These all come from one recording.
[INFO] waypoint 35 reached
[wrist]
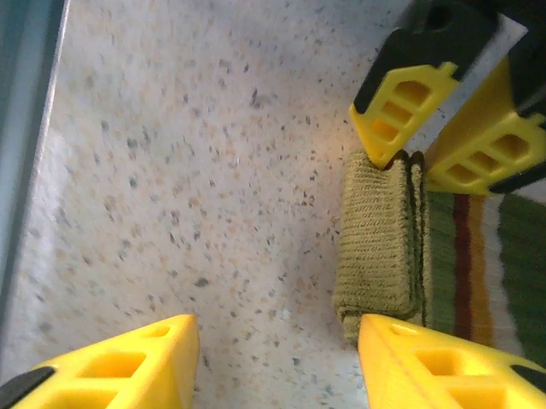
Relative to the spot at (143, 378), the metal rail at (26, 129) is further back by 6 cm.
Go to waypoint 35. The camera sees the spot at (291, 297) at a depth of 14 cm.
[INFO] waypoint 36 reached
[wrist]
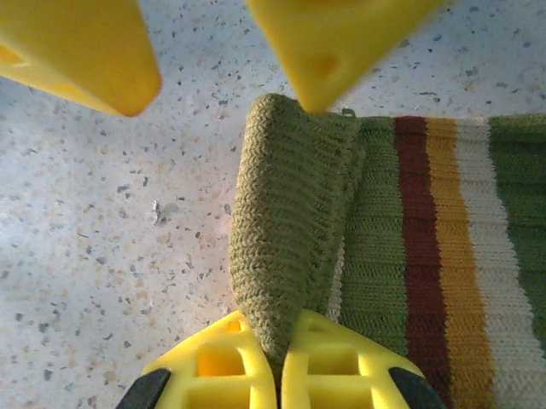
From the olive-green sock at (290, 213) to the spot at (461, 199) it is 5 cm.
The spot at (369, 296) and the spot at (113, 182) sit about 11 cm from each other.
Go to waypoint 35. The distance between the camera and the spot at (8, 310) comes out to 11 cm.
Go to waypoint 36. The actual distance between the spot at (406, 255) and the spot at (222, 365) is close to 6 cm.
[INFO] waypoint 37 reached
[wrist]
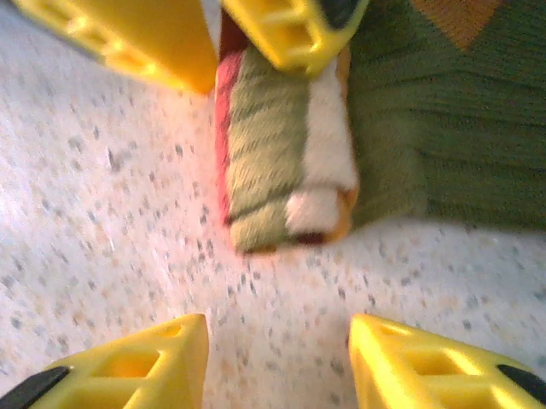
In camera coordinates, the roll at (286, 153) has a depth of 8 cm.
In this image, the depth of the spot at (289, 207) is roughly 7 cm.
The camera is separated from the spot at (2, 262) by 13 cm.
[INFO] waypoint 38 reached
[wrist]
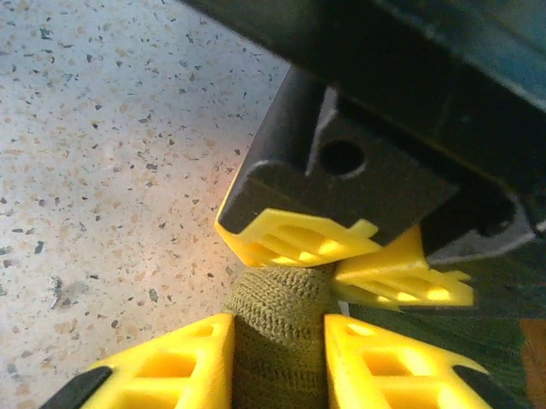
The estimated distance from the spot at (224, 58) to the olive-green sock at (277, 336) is 13 cm.
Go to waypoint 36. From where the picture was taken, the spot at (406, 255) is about 9 cm away.
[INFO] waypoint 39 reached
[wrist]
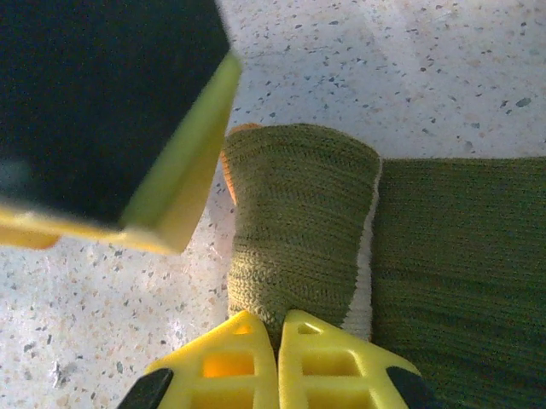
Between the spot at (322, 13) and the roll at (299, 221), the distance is 14 cm.
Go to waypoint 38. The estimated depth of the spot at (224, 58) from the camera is 16 cm.
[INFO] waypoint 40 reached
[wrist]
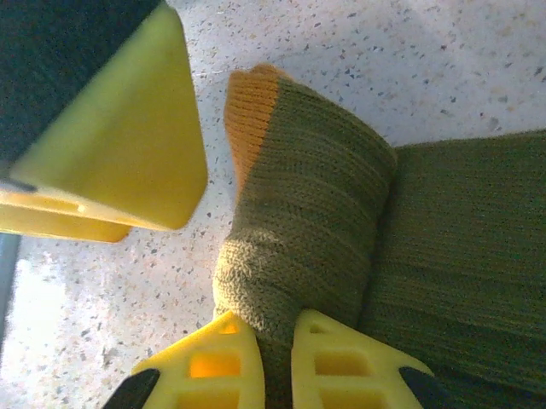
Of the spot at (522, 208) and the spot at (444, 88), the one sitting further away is the spot at (444, 88).
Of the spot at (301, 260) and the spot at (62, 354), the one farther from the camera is the spot at (62, 354).
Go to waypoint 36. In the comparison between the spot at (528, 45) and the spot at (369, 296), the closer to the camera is the spot at (369, 296).
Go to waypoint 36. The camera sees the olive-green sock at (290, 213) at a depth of 8 cm.
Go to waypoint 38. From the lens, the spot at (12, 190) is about 11 cm away.
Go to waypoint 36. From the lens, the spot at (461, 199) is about 9 cm away.
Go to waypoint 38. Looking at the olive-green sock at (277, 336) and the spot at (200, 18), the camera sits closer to the olive-green sock at (277, 336).
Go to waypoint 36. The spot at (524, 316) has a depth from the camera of 8 cm.
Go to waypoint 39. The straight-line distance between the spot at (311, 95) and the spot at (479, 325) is 11 cm.
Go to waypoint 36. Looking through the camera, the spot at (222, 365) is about 7 cm away.
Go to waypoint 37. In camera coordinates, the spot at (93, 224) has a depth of 12 cm.
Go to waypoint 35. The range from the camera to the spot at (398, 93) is 11 cm.
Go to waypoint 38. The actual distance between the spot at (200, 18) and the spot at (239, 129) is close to 6 cm.
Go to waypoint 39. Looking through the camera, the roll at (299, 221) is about 9 cm away.
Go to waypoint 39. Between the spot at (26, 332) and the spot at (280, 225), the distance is 13 cm.
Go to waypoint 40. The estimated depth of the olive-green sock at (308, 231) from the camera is 9 cm.
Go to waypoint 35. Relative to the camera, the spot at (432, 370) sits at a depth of 7 cm.
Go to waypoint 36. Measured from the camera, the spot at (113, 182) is 14 cm away.
